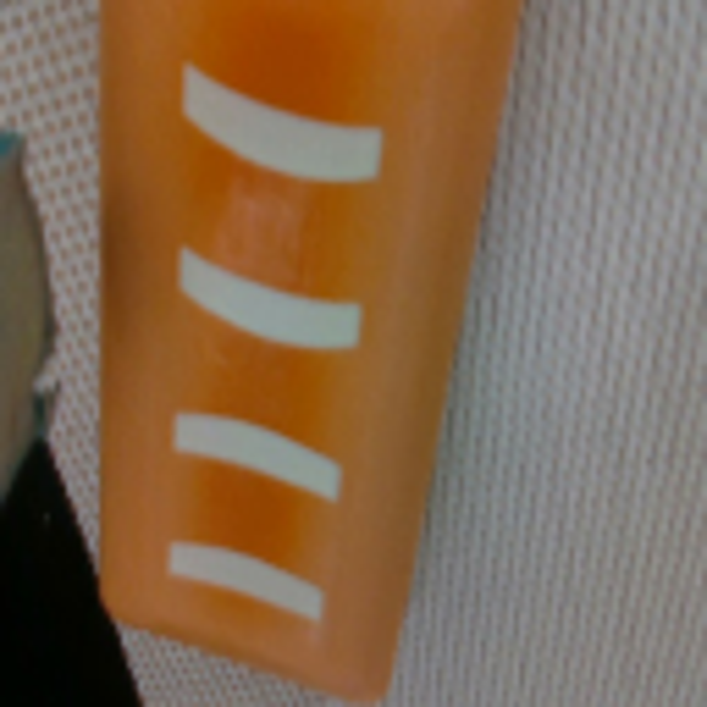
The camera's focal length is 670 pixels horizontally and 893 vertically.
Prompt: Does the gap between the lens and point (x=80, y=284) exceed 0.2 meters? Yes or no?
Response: no

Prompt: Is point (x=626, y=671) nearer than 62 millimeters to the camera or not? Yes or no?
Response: no

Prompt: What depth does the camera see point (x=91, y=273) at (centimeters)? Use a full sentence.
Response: Measured from the camera, point (x=91, y=273) is 13.8 centimeters away.

